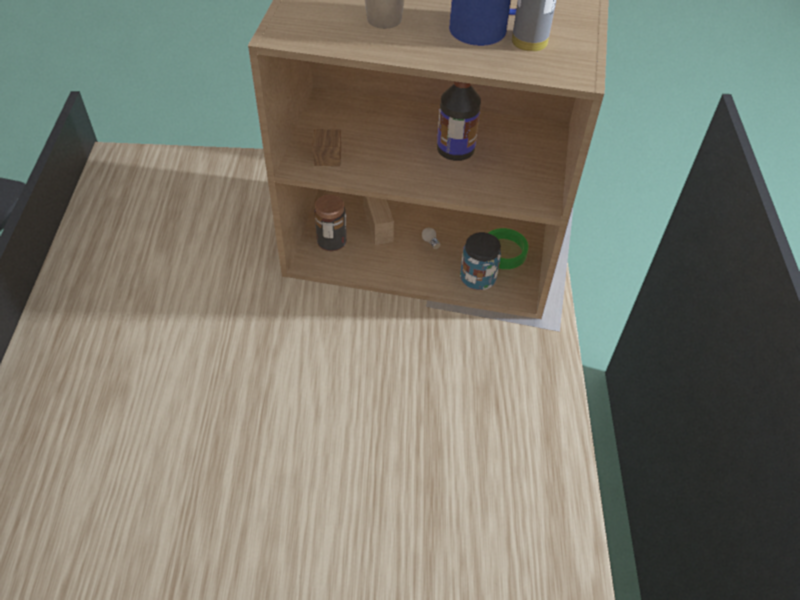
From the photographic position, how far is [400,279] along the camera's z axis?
5.086 ft

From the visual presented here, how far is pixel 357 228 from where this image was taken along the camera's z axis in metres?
1.64

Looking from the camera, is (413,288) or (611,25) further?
(611,25)

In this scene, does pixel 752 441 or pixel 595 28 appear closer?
pixel 595 28

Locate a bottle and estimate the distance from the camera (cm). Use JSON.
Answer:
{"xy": [458, 122], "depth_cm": 132.1}

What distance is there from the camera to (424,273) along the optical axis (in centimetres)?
156.2

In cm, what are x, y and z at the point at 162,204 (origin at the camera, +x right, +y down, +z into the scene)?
(-51.9, -20.9, 168.5)

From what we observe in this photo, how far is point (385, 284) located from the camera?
1.54m

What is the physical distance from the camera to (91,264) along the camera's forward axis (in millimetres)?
1573

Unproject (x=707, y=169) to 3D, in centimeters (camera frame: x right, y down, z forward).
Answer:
(68.8, -29.2, 172.7)

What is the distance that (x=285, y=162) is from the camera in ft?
4.51

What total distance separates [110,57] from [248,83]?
673mm

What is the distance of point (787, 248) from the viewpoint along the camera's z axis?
4.532ft

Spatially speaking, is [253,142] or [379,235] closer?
[379,235]

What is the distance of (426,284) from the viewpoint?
1.54 m

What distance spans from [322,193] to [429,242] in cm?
27.8

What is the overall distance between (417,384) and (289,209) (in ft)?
1.37

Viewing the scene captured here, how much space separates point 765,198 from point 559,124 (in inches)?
16.32

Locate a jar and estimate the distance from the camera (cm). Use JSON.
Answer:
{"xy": [330, 223], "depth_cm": 152.1}
